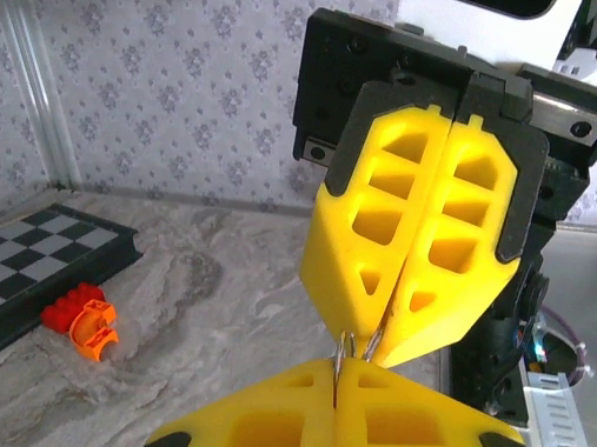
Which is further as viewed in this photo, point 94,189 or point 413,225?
point 94,189

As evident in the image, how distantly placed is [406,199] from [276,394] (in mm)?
56

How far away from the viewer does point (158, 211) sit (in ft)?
2.594

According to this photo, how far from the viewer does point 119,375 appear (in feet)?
1.595

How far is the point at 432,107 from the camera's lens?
0.396ft

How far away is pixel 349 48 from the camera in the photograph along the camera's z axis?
5.38 inches

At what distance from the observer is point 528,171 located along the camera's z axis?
0.113 meters

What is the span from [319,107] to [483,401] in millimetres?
378

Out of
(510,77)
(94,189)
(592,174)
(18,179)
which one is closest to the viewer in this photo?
(510,77)

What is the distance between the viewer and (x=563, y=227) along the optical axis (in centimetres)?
70.5

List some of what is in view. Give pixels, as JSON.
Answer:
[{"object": "keyring", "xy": [346, 347]}]

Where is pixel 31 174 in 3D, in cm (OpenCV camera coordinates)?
(-49.7, -9.2, 88.4)

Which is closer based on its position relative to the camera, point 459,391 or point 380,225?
point 380,225

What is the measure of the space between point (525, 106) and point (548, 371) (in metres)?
0.451

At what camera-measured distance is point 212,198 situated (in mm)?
891

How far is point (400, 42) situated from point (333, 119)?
0.036m

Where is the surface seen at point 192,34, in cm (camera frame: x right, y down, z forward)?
(-17.1, -30.5, 74.8)

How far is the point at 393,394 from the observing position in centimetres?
7.4
